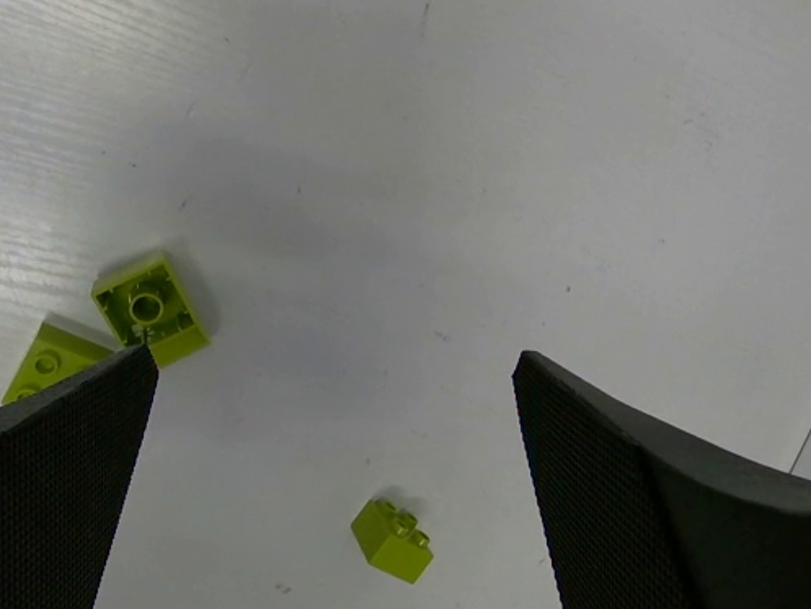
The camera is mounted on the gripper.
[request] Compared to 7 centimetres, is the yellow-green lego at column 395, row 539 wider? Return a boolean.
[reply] False
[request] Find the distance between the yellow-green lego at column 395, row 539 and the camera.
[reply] It's 12.5 inches away.
